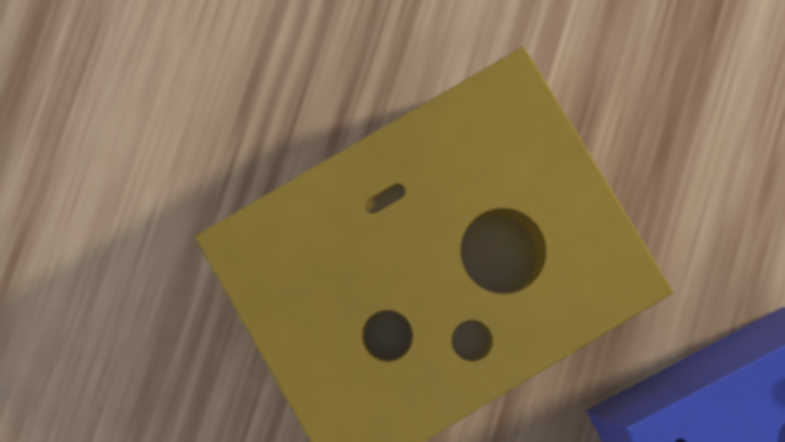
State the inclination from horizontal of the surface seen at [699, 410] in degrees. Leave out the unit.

0

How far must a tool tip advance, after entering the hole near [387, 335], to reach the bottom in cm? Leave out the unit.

1.9

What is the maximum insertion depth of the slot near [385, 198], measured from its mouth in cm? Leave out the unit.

0.5

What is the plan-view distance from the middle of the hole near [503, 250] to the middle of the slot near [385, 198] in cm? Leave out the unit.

3.5

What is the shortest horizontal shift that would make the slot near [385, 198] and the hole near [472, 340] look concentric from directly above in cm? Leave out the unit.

4.5

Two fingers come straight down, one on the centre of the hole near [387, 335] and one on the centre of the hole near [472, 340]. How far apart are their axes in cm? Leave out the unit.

2.3

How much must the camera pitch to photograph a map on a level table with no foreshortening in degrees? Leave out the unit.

6

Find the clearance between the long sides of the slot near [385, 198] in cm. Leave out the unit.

0.4

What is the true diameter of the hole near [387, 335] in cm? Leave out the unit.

1.4

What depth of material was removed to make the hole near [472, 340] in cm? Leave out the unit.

1.0

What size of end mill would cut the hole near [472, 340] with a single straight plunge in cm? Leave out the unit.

1.1

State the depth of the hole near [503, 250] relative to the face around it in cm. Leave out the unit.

2.0

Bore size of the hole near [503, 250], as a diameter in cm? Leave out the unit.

2.4

